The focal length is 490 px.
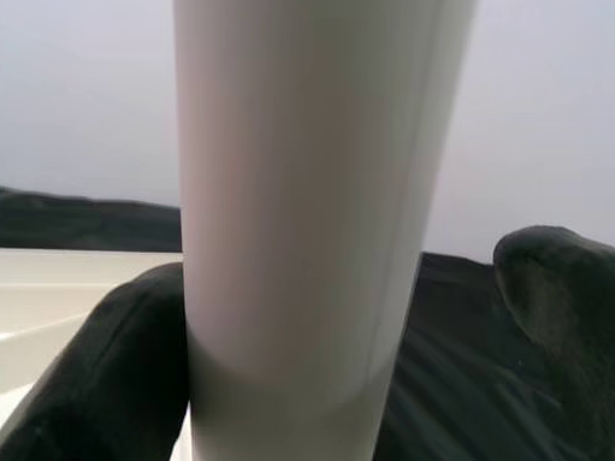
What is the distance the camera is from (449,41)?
61 millimetres

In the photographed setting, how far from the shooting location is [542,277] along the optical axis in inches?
3.21

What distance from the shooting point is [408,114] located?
0.196ft

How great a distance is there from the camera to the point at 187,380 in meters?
0.077

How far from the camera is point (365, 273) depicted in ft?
0.215

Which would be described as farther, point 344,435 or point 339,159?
point 344,435

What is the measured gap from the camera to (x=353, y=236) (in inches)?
2.45

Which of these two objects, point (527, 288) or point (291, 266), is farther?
point (527, 288)

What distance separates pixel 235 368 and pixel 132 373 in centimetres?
1.4

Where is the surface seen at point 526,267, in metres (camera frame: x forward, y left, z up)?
(0.085, -0.039, -0.007)

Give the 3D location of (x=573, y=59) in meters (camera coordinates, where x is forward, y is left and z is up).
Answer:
(0.481, -0.267, 0.172)

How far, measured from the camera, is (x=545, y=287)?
0.265 ft

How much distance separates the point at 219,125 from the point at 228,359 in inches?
1.35

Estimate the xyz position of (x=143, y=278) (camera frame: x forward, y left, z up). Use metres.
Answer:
(0.078, 0.026, -0.008)

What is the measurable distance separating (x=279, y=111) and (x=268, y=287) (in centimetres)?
2.3

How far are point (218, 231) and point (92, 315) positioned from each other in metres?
0.024

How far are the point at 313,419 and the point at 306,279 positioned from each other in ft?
0.084

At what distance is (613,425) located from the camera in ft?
0.210

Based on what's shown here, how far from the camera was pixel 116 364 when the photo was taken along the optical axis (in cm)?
6.5
